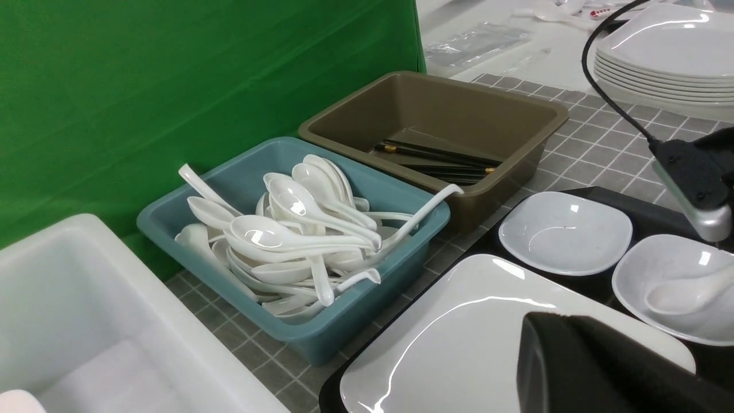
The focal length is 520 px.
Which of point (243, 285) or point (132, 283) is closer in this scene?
point (132, 283)

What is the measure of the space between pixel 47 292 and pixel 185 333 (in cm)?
21.8

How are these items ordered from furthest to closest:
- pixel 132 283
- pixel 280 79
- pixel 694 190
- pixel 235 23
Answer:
pixel 280 79
pixel 235 23
pixel 132 283
pixel 694 190

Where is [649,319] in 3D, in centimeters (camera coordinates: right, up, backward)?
(25.3, -9.6, -46.8)

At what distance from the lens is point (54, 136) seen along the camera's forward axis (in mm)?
514

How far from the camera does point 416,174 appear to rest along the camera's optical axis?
1.921ft

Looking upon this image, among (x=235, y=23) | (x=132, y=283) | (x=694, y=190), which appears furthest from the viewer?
(x=235, y=23)

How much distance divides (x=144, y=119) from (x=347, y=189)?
0.236 metres

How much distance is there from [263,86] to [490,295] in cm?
38.3

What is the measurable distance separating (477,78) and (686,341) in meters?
0.625

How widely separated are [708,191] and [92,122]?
0.554 m

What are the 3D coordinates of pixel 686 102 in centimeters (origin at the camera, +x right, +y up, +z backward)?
(45.9, 15.9, -75.2)

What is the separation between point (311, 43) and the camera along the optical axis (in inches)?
27.35

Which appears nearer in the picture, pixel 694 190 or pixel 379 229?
pixel 694 190

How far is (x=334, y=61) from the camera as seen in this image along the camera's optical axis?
737mm

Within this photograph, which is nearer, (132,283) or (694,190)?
(694,190)

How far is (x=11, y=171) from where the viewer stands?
19.67 inches

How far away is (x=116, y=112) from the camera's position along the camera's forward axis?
0.549 metres

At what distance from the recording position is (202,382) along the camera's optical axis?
0.374m

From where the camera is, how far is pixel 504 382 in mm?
461

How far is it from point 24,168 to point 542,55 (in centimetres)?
86.7

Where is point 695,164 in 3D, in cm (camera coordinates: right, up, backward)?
(23.9, 3.5, -38.2)

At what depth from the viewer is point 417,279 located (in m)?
0.574
